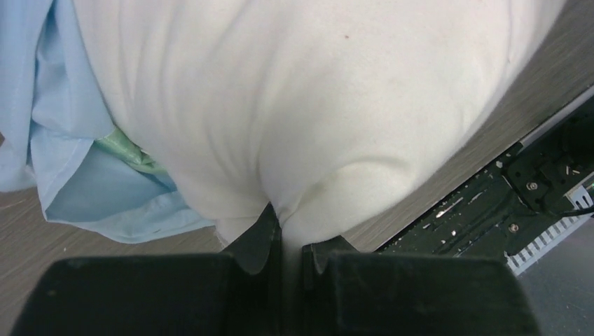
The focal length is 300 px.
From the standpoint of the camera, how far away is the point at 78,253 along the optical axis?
33.9 centimetres

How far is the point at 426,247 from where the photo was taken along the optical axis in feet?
1.187

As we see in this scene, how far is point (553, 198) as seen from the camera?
14.20 inches

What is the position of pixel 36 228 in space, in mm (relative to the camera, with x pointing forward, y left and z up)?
(336, 293, -66)

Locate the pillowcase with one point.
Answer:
(91,190)

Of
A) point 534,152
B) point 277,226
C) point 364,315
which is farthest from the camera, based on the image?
point 534,152

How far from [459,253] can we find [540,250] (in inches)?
4.11

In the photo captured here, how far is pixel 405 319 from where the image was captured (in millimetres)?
30

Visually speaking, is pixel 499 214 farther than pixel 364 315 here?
Yes

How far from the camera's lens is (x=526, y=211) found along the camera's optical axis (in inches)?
14.43

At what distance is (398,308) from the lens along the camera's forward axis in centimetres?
3.1

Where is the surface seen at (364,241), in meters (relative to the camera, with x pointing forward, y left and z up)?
(0.359, -0.081, -0.085)

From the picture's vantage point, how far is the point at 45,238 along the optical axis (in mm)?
337

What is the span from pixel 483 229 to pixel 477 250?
0.090 ft

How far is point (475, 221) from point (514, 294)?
387 mm

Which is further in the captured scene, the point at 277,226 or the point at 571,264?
the point at 571,264

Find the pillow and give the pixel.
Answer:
(315, 105)

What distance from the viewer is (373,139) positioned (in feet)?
0.395

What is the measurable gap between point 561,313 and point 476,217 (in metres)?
0.162
